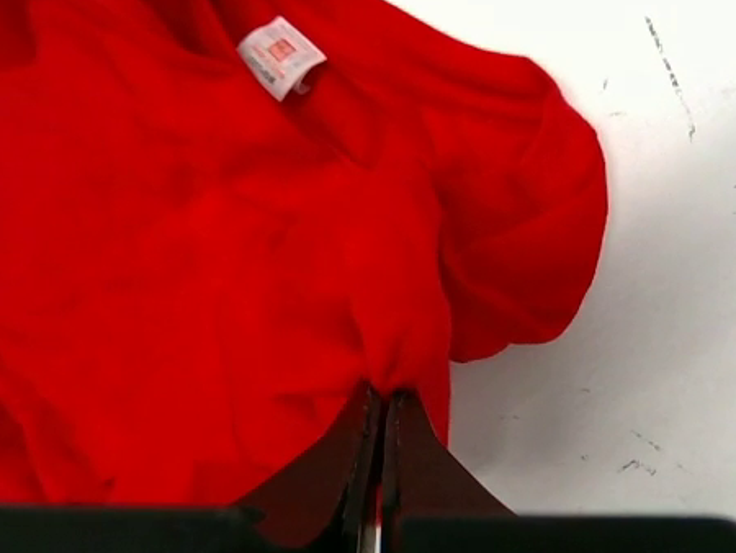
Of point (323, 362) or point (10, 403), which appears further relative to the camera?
point (10, 403)

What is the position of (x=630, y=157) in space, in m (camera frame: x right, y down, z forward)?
(0.098, -0.044, 0.235)

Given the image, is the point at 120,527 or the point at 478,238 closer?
the point at 120,527

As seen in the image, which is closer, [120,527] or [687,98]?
[120,527]

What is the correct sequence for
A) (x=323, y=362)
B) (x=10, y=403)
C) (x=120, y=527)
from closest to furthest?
(x=120, y=527), (x=323, y=362), (x=10, y=403)

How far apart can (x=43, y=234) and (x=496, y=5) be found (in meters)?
0.185

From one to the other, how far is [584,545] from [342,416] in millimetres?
90

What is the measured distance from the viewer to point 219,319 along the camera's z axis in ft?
0.787

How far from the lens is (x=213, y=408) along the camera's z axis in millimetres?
239

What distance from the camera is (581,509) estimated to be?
251 millimetres

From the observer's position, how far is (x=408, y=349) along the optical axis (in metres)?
0.157

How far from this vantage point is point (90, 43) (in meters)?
0.228

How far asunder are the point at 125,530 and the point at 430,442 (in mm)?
75

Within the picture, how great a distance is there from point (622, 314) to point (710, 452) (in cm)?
6.9

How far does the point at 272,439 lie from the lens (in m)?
0.229

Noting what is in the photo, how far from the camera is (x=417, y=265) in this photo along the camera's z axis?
0.198m

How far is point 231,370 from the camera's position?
0.236 metres

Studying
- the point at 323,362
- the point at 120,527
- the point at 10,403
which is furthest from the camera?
the point at 10,403

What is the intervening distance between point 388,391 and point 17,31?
187 millimetres

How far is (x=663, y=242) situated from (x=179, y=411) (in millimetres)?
194

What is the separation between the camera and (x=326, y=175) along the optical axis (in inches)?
9.06

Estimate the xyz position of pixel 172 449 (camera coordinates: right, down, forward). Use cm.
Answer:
(-7.3, 6.5, 24.1)

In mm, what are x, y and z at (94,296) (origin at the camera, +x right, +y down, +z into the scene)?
(-102, 8, 247)
